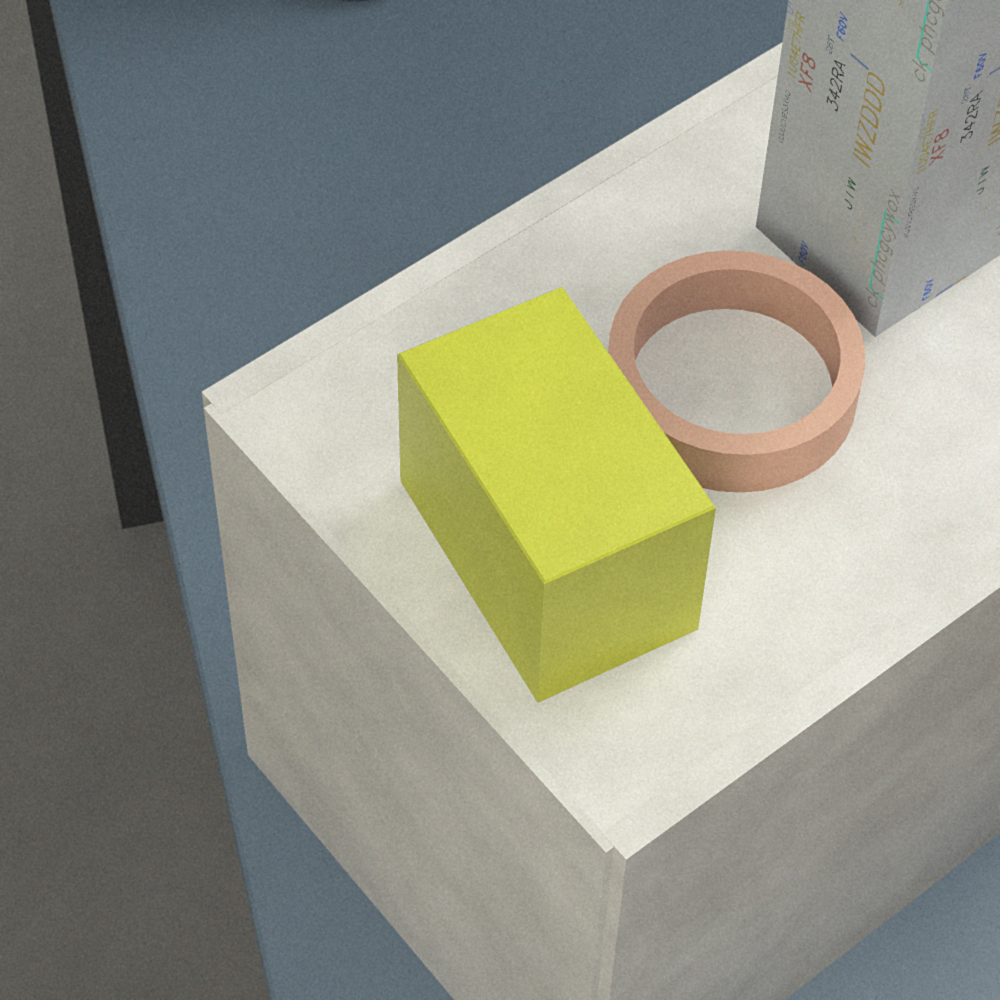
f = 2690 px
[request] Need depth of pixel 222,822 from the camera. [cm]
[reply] 201.7
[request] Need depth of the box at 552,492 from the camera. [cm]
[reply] 88.3
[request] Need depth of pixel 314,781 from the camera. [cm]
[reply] 114.8
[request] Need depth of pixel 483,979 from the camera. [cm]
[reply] 109.8
